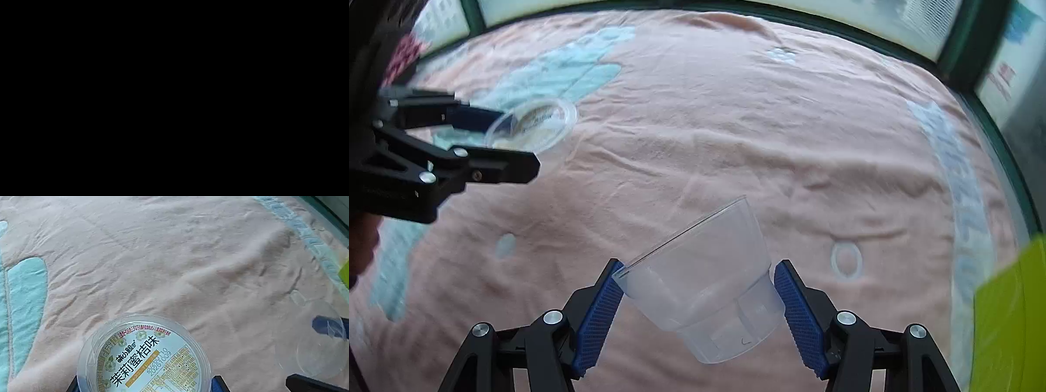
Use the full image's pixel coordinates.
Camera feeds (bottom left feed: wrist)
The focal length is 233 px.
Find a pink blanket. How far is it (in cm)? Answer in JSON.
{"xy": [147, 245], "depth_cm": 24.1}
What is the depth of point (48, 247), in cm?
22.5
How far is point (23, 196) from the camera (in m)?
0.275
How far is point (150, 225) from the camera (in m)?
0.260
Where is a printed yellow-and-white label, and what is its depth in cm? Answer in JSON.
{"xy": [147, 373], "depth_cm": 11.7}
